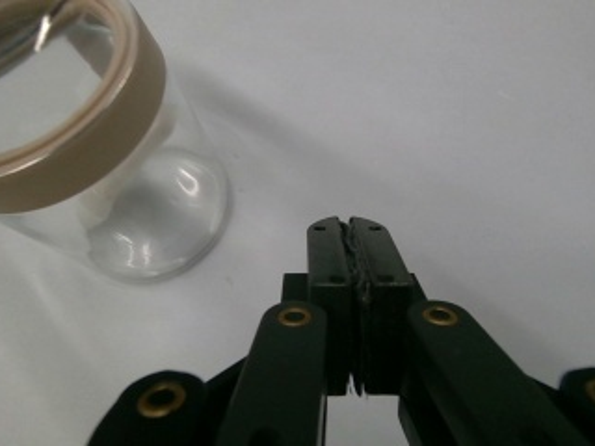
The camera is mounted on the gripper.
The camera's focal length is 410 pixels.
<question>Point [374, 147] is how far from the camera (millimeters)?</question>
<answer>196 mm.</answer>
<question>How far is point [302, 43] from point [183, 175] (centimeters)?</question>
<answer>10.3 cm.</answer>
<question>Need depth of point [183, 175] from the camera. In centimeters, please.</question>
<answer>20.5 cm.</answer>
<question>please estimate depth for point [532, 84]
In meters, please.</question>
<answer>0.199 m.</answer>
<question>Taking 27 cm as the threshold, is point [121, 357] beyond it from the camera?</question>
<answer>No.</answer>
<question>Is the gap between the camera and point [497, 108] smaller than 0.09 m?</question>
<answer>No.</answer>
